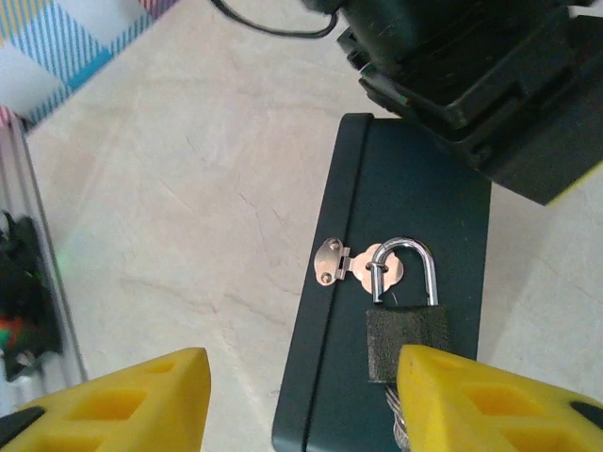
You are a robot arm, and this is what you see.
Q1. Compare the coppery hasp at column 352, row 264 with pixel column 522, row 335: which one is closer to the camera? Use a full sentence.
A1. The coppery hasp at column 352, row 264 and pixel column 522, row 335 differ in depth, and the closer of them is the coppery hasp at column 352, row 264.

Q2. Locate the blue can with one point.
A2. I can't find the blue can in this picture.

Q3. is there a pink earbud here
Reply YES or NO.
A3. NO

